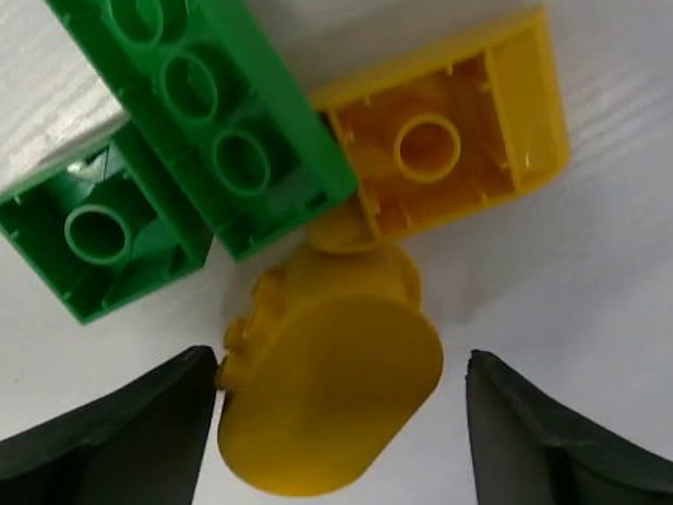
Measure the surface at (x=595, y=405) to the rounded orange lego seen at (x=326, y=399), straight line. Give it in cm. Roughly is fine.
approx. 9 centimetres

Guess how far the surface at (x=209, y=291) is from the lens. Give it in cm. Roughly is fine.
approx. 15 centimetres

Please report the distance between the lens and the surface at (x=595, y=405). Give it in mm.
approx. 174 millimetres

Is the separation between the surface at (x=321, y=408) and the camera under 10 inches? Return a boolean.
true

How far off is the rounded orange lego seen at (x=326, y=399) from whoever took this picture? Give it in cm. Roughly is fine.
approx. 13 centimetres

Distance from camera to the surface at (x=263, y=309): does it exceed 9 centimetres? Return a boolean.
true

